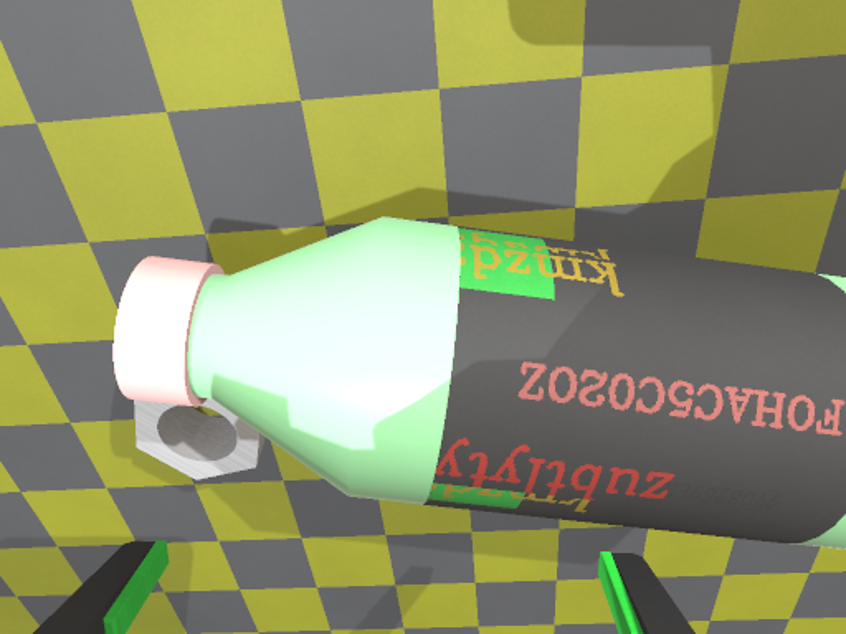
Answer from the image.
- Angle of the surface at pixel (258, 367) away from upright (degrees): 53
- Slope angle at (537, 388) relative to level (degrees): 36
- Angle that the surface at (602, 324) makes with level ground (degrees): 57
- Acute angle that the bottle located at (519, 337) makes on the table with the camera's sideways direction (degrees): 8
